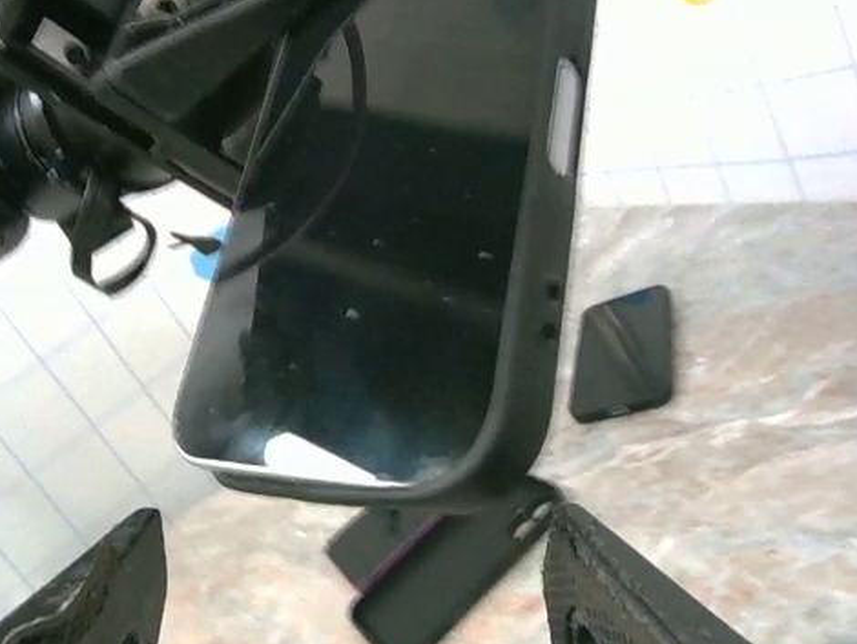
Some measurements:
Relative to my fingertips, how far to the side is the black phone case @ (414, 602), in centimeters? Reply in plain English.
To line the gripper up with the black phone case @ (414, 602), it needs to move 4.0 centimeters right.
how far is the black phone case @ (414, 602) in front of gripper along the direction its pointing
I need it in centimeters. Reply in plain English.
Ignoring sideways offset, the black phone case @ (414, 602) is ahead of the fingertips along the gripper's axis by 24.0 centimeters.
